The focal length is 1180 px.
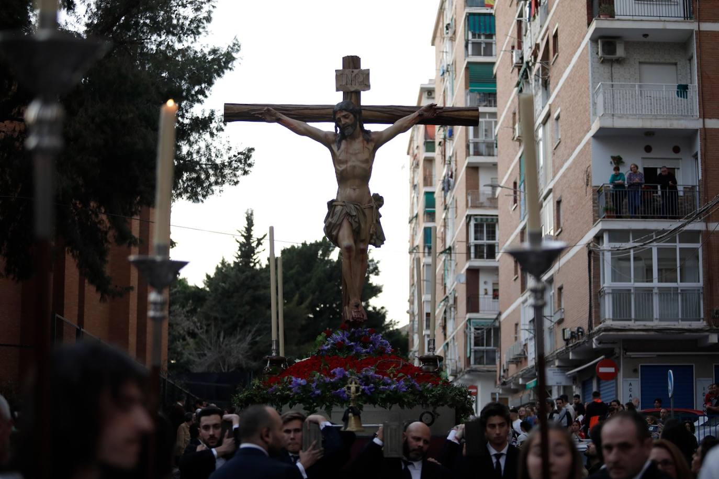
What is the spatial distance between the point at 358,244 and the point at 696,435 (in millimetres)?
6870

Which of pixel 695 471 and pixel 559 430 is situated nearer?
pixel 559 430

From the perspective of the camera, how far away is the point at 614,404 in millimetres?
18391

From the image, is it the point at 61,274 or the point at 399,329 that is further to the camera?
the point at 399,329

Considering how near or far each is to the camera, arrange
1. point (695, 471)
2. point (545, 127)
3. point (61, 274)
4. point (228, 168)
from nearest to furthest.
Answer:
point (695, 471) < point (228, 168) < point (61, 274) < point (545, 127)

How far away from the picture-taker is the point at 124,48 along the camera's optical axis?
20.8 metres

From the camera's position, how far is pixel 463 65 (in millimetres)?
59594

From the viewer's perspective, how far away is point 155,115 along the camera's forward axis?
20.4 m

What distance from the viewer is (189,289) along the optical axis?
232 ft

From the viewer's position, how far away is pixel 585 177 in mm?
34312

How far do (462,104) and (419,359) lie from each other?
157ft

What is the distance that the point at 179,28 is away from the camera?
70.9 ft

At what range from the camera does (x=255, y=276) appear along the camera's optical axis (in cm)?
6769

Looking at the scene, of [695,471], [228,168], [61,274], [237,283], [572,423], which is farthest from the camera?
[237,283]

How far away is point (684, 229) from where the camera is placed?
32.0m

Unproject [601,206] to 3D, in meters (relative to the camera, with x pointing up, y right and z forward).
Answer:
(0.93, 6.82, 33.16)

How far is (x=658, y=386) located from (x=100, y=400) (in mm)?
31915

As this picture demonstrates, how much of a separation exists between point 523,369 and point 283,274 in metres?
21.4

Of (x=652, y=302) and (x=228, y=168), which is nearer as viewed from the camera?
(x=228, y=168)

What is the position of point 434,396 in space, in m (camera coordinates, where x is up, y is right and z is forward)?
(-1.44, 0.68, 10.77)

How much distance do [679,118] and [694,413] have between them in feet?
44.1

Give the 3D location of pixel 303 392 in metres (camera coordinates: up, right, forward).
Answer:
(-1.38, -0.50, 10.60)

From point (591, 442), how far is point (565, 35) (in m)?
29.5
